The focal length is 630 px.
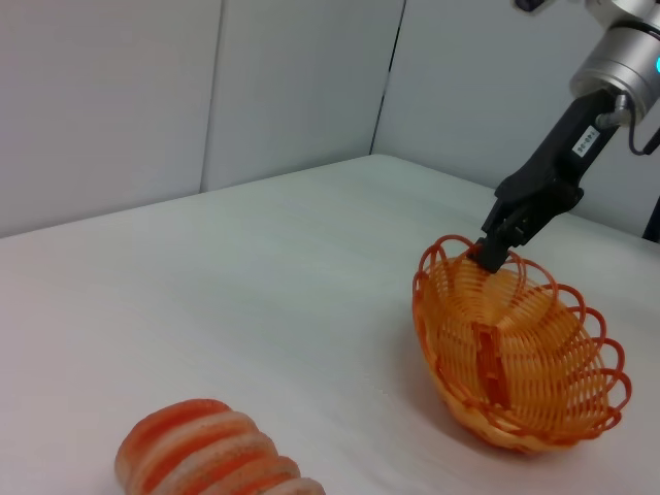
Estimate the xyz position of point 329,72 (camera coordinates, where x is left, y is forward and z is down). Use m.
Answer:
(-0.007, 0.736, -0.208)

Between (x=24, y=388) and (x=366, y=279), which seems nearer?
(x=24, y=388)

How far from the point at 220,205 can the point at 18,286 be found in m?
0.232

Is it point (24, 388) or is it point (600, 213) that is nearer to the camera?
point (24, 388)

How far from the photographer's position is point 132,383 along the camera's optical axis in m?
0.337

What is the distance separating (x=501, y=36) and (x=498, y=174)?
17.5 cm

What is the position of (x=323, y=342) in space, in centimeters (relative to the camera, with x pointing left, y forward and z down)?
(0.0, 41.0, 6.1)

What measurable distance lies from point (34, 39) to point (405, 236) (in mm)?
364

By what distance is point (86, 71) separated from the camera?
0.457 metres

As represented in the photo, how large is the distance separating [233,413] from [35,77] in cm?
29.1

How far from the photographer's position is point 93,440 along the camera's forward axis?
293 millimetres

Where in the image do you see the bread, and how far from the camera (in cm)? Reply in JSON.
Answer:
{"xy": [207, 454], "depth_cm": 23.5}

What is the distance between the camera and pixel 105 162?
1.663ft

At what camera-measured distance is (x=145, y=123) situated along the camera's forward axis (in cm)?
52.5

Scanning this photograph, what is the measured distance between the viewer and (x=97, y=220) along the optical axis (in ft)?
1.700

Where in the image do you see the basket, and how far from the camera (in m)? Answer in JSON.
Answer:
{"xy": [516, 361], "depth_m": 0.392}

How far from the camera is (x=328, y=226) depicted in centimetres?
61.0

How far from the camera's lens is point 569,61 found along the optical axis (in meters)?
0.760

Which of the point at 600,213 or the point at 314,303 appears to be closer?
the point at 314,303
